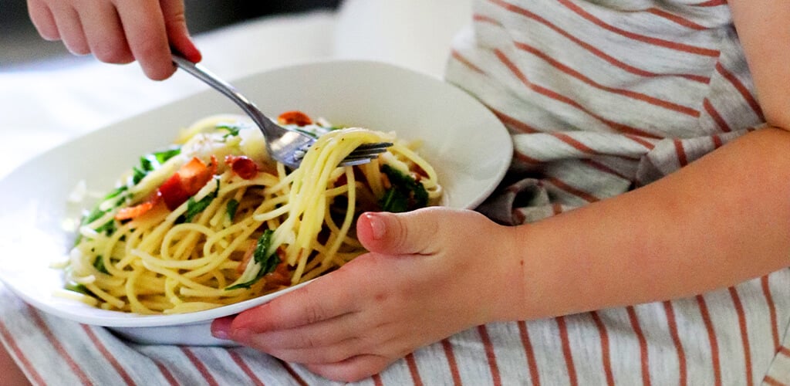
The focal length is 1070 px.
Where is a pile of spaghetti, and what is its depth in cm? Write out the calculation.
Position in the image: (234, 216)
Edges: (64, 266), (424, 162)
Apparent size = √((424 - 64)² + (266 - 162)²) = 375 px
True size ≈ 17.9 cm
Depth = focal length × true size / apparent size = 1070 × 17.9 / 375 = 51.1 cm
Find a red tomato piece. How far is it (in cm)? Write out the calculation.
Position in the image: (187, 182)
Edges: (164, 200), (216, 158)
Apparent size = √((216 - 164)² + (200 - 158)²) = 67 px
True size ≈ 3.2 cm
Depth = focal length × true size / apparent size = 1070 × 3.2 / 67 = 51.1 cm
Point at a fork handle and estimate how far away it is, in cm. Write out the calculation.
Position in the image: (224, 90)
Edges: (173, 53), (271, 124)
Apparent size = √((271 - 173)² + (124 - 53)²) = 121 px
True size ≈ 6.0 cm
Depth = focal length × true size / apparent size = 1070 × 6.0 / 121 = 53.1 cm
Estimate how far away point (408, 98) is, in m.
0.59
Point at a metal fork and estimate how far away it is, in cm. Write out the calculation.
Position in the image: (273, 131)
Edges: (173, 62), (365, 163)
Apparent size = √((365 - 173)² + (163 - 62)²) = 217 px
True size ≈ 10.5 cm
Depth = focal length × true size / apparent size = 1070 × 10.5 / 217 = 51.8 cm
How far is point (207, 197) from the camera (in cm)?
50.9
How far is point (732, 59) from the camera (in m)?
0.49
